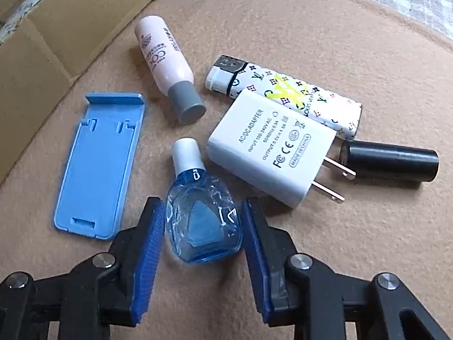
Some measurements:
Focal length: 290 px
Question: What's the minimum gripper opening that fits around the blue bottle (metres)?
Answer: 0.026

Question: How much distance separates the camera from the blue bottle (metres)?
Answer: 0.110

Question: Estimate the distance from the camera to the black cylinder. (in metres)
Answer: 0.115

